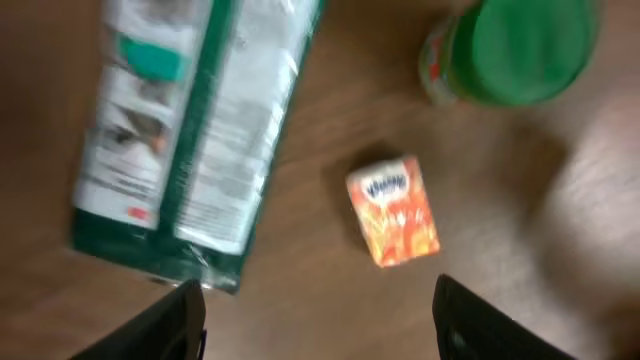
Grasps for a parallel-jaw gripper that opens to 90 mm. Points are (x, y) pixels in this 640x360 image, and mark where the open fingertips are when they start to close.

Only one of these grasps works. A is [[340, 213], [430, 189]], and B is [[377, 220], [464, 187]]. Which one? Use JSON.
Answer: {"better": "A", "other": "finger_hits_object"}

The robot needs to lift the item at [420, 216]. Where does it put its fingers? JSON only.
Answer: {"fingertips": [[343, 223], [432, 194]]}

